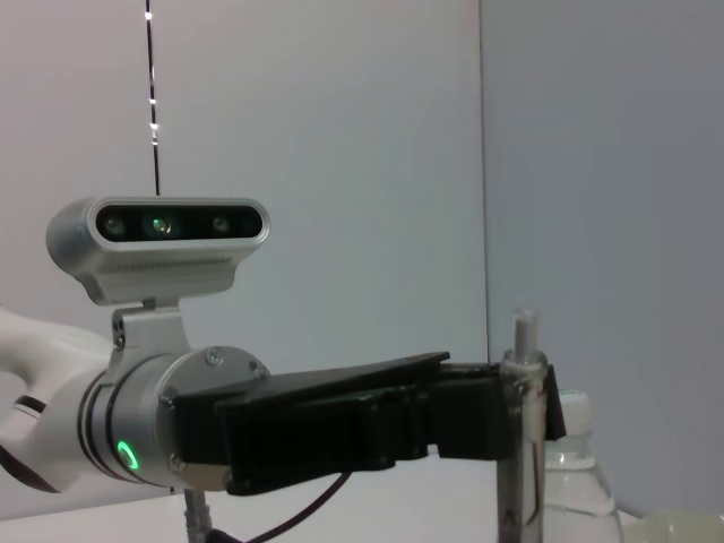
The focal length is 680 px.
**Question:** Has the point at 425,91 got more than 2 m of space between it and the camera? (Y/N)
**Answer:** N

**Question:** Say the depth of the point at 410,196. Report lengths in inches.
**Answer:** The depth is 34.1 in.

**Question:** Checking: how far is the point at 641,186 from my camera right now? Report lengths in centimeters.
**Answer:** Looks like 63.3 cm.

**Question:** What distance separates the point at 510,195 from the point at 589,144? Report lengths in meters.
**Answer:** About 0.154 m.

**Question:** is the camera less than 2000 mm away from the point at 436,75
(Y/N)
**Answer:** Y

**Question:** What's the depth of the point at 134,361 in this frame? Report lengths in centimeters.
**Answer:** The camera is 27.4 cm from the point at 134,361.

